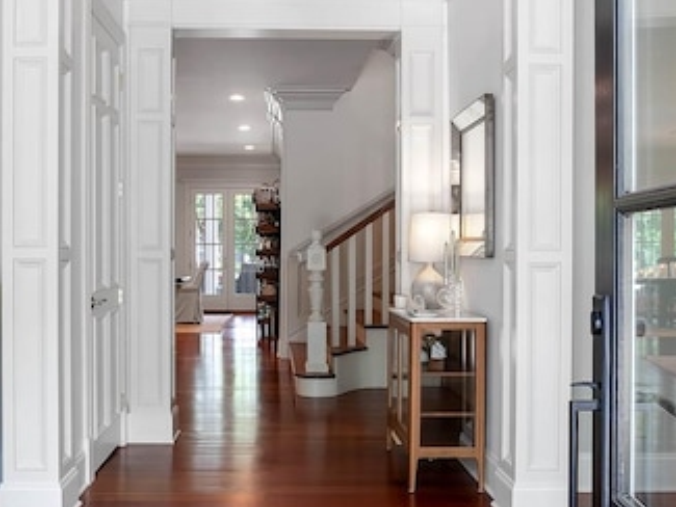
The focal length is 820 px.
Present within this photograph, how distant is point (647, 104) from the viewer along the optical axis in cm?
117

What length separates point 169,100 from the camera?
4.78 metres

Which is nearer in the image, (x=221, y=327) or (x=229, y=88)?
(x=229, y=88)

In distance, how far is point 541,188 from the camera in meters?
3.44

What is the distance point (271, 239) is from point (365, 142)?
3.38 meters

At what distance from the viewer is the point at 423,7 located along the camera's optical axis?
15.9ft

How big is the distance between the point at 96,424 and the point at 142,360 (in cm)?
74

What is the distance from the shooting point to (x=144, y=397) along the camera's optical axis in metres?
4.76

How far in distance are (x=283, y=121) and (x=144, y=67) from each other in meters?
4.02

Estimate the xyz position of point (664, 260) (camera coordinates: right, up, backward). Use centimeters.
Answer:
(44, -1, -113)

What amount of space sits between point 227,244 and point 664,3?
44.7ft

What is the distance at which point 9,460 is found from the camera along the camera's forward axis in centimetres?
329

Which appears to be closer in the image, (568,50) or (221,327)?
(568,50)

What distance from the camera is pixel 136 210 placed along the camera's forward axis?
187 inches

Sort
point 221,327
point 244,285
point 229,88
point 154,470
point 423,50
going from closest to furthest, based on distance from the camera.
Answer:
point 154,470
point 423,50
point 229,88
point 221,327
point 244,285

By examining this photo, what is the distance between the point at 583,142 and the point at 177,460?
259 cm

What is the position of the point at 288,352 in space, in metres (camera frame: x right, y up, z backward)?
(-0.51, -1.00, -8.37)

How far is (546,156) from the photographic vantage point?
3441 mm

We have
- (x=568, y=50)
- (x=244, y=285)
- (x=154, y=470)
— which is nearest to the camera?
(x=568, y=50)

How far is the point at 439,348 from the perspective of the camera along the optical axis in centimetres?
442

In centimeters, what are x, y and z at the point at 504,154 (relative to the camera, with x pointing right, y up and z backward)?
(73, 44, -370)

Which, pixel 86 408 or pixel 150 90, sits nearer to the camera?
pixel 86 408

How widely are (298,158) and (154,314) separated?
13.9ft
